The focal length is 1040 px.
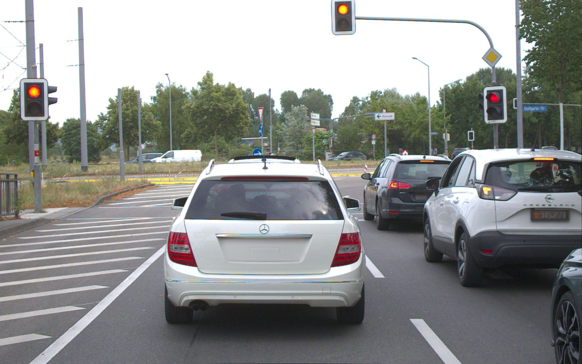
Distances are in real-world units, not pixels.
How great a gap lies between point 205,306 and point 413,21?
68.0 ft

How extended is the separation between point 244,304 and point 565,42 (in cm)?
1444

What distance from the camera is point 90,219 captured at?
22.8m

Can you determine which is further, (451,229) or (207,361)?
(451,229)

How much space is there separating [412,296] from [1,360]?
487 cm

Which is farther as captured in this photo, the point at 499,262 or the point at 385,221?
the point at 385,221

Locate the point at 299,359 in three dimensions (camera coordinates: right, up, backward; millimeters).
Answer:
(76, -1353, -7804)

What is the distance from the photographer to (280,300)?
27.0 feet

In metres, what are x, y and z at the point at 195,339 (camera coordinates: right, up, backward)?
(-0.78, -1.33, -8.59)

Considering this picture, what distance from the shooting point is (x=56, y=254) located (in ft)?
50.9

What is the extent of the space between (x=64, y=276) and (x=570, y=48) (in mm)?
11904

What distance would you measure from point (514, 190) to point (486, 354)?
377 cm

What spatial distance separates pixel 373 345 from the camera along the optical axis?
842cm

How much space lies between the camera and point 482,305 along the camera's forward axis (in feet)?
34.9

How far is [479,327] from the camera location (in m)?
9.23

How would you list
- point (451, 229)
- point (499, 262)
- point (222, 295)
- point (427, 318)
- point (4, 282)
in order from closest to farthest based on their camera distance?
point (222, 295)
point (427, 318)
point (499, 262)
point (4, 282)
point (451, 229)

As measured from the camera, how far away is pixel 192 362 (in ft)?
25.5

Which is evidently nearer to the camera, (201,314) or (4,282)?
(201,314)

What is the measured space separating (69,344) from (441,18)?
21242 millimetres

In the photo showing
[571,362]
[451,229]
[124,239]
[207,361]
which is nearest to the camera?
[571,362]

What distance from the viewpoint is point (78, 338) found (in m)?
8.63

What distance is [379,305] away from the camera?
10.5m

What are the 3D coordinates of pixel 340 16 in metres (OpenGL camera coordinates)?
(1.37, 4.33, -27.94)
